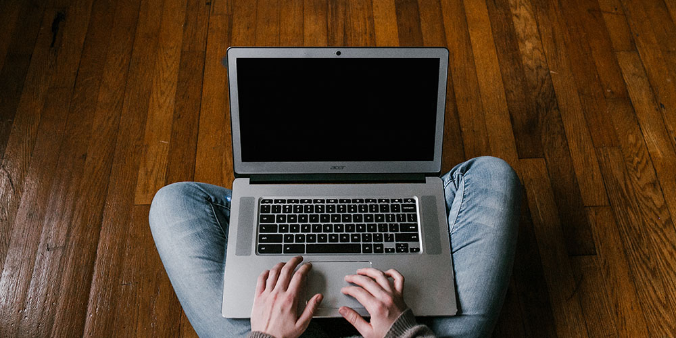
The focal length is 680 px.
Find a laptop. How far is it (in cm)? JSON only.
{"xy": [338, 171], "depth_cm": 121.2}
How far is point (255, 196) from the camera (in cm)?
119.7
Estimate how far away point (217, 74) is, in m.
1.702
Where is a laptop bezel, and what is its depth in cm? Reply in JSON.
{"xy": [334, 166], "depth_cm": 120.9}
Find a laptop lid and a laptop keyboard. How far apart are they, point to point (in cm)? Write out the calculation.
Laptop lid: at (336, 110), depth: about 118.2 cm
Laptop keyboard: at (338, 225), depth: about 118.9 cm
Gap across the image: about 20.0 cm
Depth gap = 118.9 - 118.2 = 0.7 cm
Straight-line distance = sqrt(gap across the image^2 + depth gap^2) = sqrt(20.0^2 + 0.7^2) = 20.0 cm
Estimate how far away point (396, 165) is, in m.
1.207
